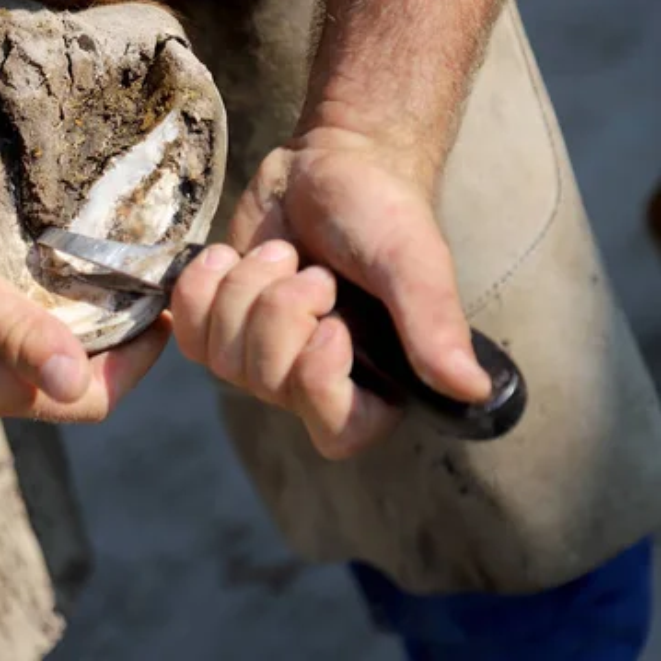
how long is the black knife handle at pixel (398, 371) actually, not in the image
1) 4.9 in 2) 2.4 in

1

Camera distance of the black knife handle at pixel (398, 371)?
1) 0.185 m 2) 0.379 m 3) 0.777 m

3

